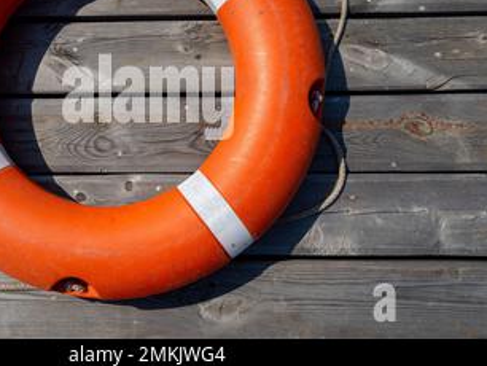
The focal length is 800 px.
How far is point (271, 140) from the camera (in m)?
1.322
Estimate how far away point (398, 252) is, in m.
1.431
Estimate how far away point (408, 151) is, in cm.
144.8
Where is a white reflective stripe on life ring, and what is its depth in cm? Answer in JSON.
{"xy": [217, 214], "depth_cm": 132.6}
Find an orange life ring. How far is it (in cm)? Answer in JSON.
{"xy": [164, 217], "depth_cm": 133.8}
